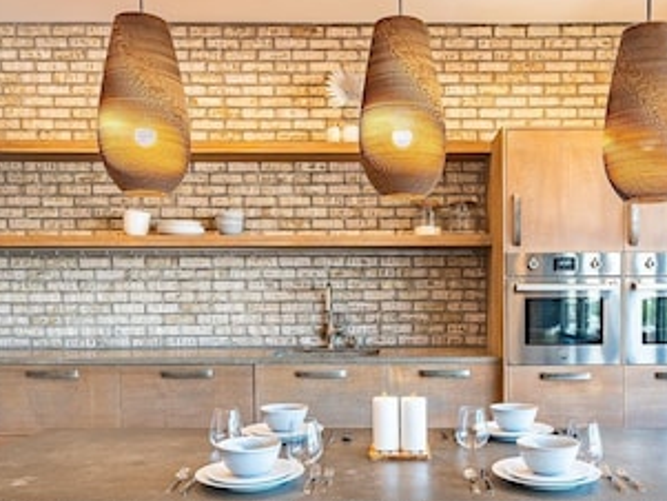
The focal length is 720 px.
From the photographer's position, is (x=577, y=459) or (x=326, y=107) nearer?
(x=577, y=459)

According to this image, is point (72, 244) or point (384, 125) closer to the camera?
point (384, 125)

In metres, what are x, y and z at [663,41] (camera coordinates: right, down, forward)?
(0.83, -0.52, 1.80)

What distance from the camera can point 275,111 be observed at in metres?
4.63

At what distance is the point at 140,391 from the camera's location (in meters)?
4.01

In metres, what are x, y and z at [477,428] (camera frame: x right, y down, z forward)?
(0.43, 0.53, 2.03)

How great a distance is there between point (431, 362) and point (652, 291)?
4.12ft

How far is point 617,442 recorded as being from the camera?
2159 millimetres

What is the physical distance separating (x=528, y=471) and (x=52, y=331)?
3.71 metres

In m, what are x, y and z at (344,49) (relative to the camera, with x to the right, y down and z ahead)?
(0.09, -1.20, 4.60)

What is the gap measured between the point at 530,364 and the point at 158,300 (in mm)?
2355

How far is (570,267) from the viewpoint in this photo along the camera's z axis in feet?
12.3

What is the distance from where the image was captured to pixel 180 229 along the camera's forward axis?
14.0ft

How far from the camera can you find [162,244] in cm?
426

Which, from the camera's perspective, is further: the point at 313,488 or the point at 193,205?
the point at 193,205

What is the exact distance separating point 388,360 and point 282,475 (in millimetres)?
2164

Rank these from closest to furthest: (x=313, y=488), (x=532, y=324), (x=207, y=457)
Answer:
1. (x=313, y=488)
2. (x=207, y=457)
3. (x=532, y=324)

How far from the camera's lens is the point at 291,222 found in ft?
15.2

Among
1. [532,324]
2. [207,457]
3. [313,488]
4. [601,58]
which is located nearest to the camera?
[313,488]

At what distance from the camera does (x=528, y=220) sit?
3.82 m

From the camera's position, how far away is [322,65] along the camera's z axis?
4.61 m

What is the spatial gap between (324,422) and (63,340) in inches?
72.2

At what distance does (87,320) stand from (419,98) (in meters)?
3.41
